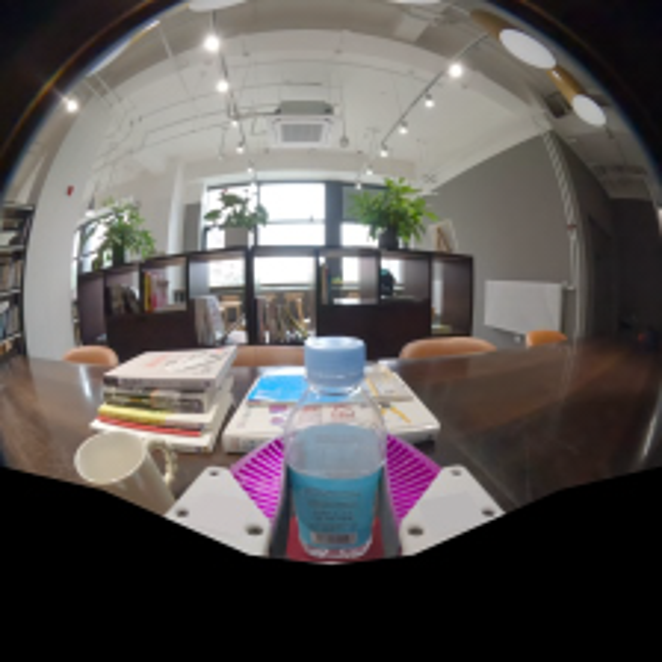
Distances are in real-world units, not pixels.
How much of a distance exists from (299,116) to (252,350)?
3.13m

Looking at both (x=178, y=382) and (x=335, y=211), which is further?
(x=335, y=211)

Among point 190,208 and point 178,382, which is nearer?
point 178,382

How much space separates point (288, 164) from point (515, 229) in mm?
4857

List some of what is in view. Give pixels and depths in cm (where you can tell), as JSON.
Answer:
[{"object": "wooden table", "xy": [503, 400], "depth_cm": 40.1}, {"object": "clear plastic water bottle", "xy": [335, 459]}, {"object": "white cup", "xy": [119, 465]}]

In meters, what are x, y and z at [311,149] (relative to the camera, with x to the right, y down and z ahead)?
(-0.470, -4.225, 4.941)

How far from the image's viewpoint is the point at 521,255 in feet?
8.79

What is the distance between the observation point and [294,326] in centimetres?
159.1

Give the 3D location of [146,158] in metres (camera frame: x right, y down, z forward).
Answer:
(-4.056, -3.758, 3.425)

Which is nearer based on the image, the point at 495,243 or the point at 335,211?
the point at 495,243

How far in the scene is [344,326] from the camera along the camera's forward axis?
58.23 inches

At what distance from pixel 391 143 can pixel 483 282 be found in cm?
345.0

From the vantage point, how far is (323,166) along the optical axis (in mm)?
5101

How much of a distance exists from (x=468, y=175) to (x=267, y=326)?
14.751ft

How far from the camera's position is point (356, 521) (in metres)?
0.13

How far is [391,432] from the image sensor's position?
0.983 feet

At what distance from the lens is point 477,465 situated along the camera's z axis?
0.24 meters

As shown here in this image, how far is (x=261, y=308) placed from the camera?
1.46 meters
